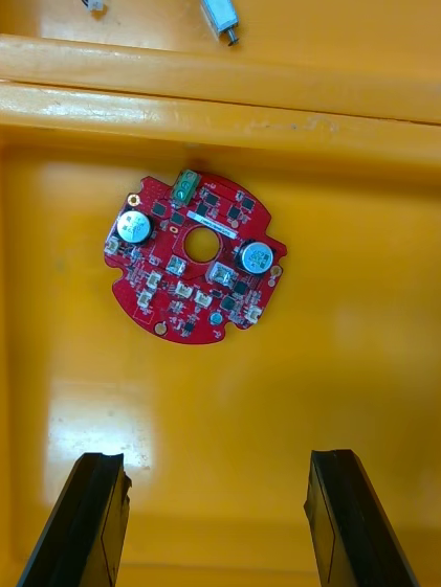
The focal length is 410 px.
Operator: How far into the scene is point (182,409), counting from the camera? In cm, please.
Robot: About 24.9 centimeters.
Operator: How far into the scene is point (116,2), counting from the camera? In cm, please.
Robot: About 19.1 centimeters.
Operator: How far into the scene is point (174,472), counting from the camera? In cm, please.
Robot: About 26.0 centimeters.
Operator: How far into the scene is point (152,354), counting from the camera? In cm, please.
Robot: About 23.8 centimeters.
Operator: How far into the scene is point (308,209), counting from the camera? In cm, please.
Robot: About 21.8 centimeters.
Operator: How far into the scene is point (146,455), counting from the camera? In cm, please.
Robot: About 25.6 centimeters.
